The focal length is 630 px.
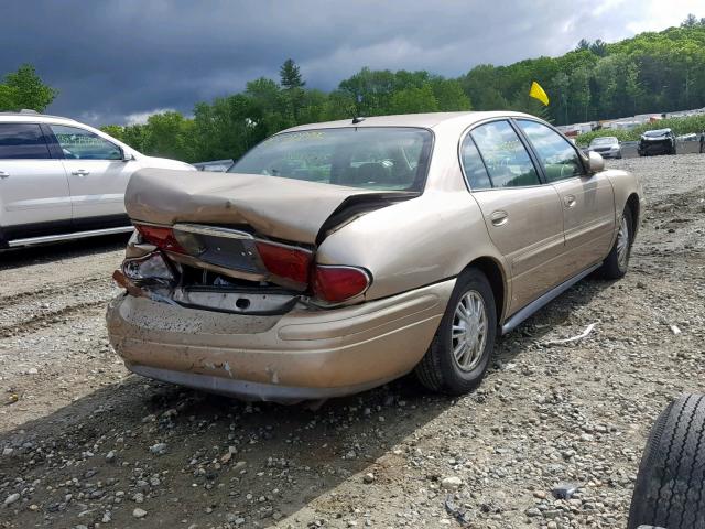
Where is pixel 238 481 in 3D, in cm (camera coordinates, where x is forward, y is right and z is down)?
(270, -49, 92)

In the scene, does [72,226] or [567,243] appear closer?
[567,243]

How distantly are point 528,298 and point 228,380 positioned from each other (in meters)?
2.02

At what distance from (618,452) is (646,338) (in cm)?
154

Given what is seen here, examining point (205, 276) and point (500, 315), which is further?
point (500, 315)

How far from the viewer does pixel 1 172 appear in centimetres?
725

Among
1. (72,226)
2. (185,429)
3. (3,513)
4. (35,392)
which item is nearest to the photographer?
(3,513)

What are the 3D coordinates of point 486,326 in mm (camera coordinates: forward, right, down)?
(3479, 735, 342)

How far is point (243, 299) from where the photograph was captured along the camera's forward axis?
2.86 meters

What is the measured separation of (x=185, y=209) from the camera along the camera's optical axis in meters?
2.78

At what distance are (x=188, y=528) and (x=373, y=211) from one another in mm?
1518

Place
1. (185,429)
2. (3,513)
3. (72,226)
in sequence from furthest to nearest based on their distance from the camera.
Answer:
(72,226), (185,429), (3,513)

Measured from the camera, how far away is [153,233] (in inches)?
119

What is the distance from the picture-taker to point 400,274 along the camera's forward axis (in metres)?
2.79

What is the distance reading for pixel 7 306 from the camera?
18.3ft

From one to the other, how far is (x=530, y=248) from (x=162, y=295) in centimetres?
214

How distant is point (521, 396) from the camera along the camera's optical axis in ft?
11.1

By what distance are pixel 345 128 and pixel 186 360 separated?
186cm

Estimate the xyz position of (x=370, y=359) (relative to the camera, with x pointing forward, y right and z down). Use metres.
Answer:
(2.73, 0.08, 0.41)

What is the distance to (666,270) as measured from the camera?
5680 millimetres

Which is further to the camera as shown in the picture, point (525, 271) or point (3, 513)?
point (525, 271)

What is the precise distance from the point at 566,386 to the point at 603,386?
0.62 feet

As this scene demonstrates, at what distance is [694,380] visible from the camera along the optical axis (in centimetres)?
345
